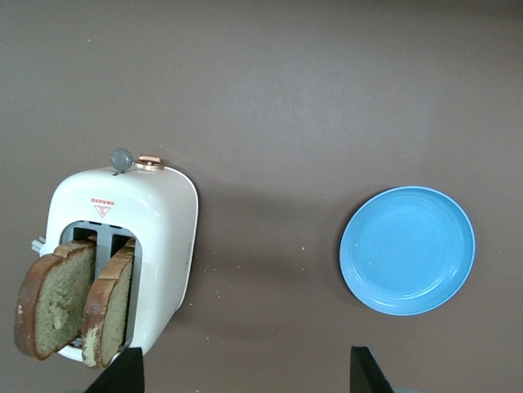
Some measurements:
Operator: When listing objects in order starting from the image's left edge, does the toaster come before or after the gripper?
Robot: before
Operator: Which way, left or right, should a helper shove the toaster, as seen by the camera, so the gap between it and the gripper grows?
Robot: left
